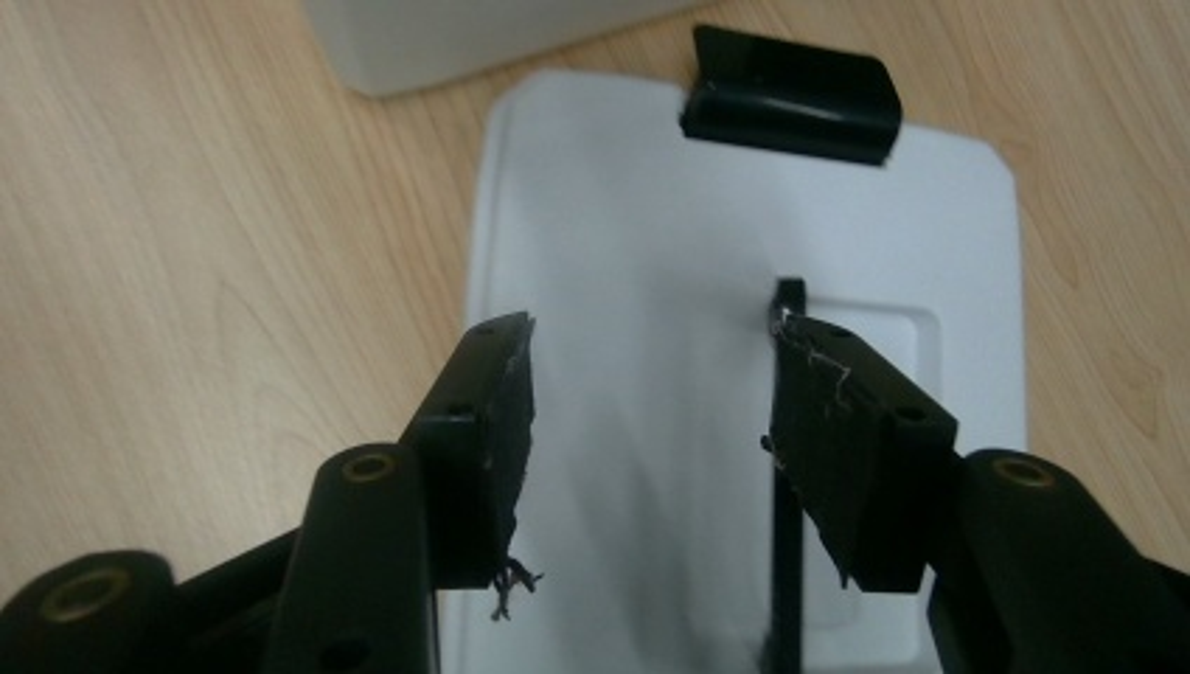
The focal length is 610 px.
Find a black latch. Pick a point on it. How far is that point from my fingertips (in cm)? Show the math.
Where the fingertips would meet: at (642, 372), depth: about 11.2 cm
Black latch: at (792, 94), depth: about 17.7 cm
Ahead = object depth - fingertip depth = 17.7 - 11.2 = 6.5 cm
Right of the fingertips: about 4.9 cm
Down from the fingertips: about -7.7 cm
Straight-line distance = sqrt(ahead^2 + right^2 + down^2) = sqrt(6.5^2 + 4.9^2 + (-7.7)^2) = 11.2 cm
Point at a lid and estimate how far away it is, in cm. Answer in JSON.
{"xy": [632, 372], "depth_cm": 16.9}
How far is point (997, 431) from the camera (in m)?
0.198
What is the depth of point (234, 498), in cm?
16.9
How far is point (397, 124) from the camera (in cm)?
18.8
